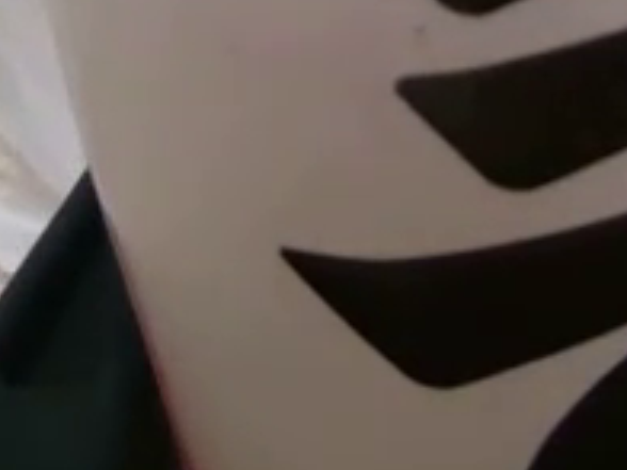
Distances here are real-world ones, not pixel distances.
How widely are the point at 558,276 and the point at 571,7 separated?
1.7cm

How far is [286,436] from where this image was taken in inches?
3.08

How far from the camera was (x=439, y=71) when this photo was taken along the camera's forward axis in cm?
5.7

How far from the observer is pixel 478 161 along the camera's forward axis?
60mm

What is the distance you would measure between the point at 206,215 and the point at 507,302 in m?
0.02

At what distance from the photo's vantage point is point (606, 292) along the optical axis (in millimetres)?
64

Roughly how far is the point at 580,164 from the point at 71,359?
47 millimetres

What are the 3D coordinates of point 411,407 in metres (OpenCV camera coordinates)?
(0.007, 0.012, 0.072)

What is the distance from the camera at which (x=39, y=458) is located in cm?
7.9

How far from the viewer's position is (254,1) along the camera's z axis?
0.06m

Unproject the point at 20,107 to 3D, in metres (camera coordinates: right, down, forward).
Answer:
(-0.129, -0.058, 0.482)

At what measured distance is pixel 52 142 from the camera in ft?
1.60

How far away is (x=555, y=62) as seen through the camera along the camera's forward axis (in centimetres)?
5.6

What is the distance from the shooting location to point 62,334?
0.09 meters

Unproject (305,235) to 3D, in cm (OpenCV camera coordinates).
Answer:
(0.0, 0.0, 6.6)
